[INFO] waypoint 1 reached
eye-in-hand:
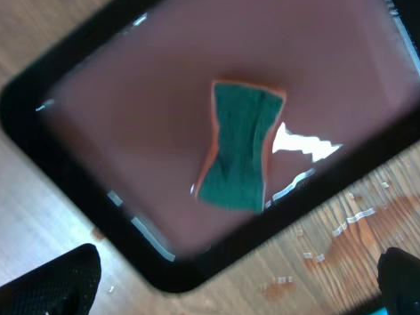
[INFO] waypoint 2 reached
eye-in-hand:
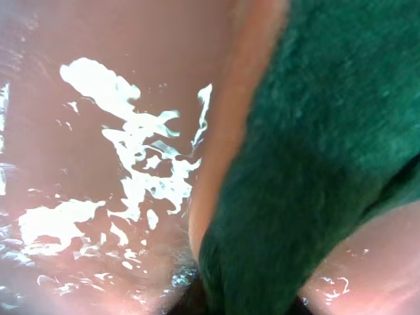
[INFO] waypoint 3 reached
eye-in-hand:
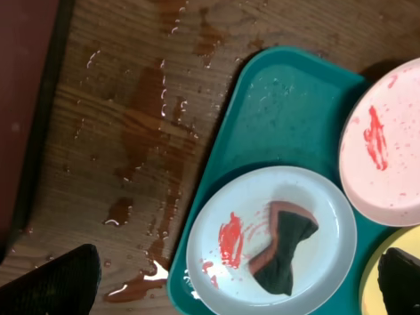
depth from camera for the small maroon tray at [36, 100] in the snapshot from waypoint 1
Approximately 21.3 centimetres.

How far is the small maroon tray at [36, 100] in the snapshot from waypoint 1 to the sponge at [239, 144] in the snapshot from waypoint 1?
About 14.7 centimetres.

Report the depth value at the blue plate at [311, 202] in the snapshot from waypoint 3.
Around 31.1 centimetres.

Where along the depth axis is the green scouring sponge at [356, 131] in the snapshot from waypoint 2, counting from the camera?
7.2 centimetres, roughly.

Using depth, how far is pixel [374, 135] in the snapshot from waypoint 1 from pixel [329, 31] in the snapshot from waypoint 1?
About 8.8 centimetres, straight-line.

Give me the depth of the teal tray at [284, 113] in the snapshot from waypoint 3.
Roughly 29.0 centimetres.

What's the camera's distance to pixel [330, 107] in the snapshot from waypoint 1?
21.7 centimetres.

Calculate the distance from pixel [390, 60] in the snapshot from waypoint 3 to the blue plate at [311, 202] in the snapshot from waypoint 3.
Just about 17.5 centimetres.

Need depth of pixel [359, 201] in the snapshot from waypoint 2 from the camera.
Approximately 7.9 centimetres.

